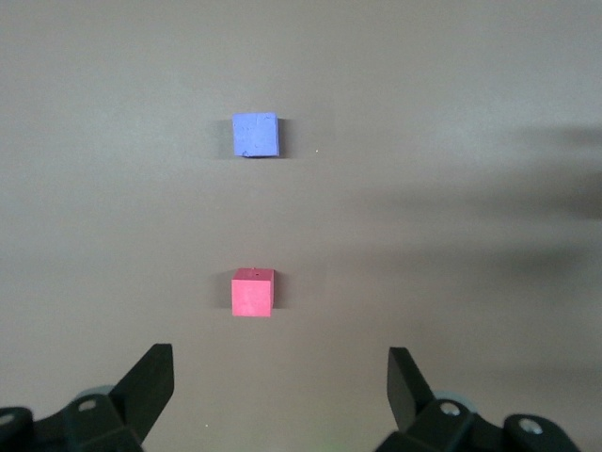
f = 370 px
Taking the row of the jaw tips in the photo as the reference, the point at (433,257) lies above it.
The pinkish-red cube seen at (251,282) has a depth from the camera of 558 mm.
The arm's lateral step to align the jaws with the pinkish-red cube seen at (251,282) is 70 mm left.
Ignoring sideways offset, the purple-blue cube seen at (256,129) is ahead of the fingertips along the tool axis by 368 mm.
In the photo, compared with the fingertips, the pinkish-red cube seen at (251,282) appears higher.
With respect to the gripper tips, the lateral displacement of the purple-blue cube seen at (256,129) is 58 mm left.
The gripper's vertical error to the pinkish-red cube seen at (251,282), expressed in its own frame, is 53 mm down.
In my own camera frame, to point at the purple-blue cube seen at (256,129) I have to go up.
